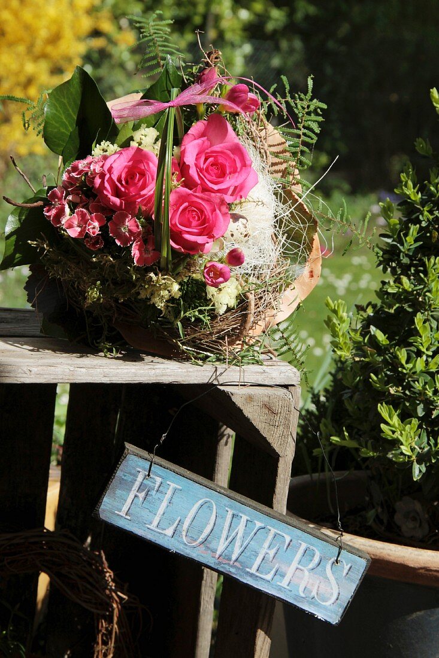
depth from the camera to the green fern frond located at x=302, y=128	106 centimetres
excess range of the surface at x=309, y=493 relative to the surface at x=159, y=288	37 centimetres
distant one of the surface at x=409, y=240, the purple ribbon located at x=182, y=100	the surface at x=409, y=240
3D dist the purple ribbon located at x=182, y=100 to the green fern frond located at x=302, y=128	14 centimetres
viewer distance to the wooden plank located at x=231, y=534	100 centimetres
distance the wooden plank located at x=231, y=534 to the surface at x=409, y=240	41 centimetres
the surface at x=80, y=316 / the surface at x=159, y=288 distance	12 centimetres
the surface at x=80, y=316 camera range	104 centimetres
